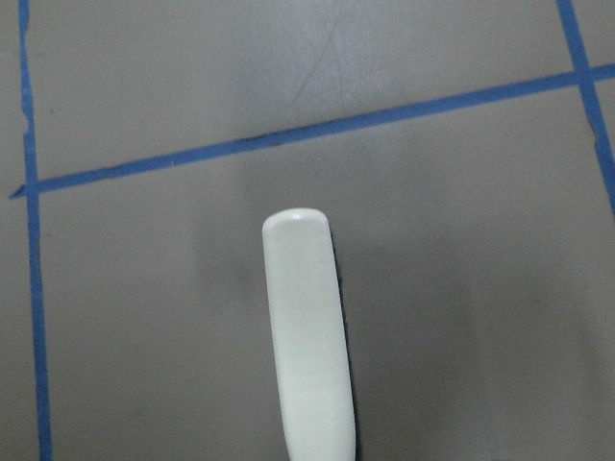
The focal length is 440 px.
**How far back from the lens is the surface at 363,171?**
I'd estimate 12 inches.

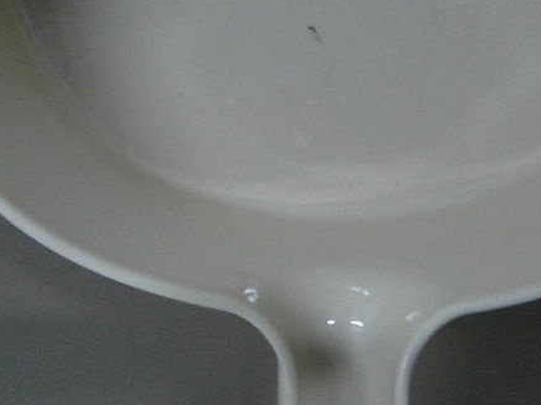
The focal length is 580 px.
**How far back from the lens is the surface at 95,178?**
I'd estimate 7 inches.

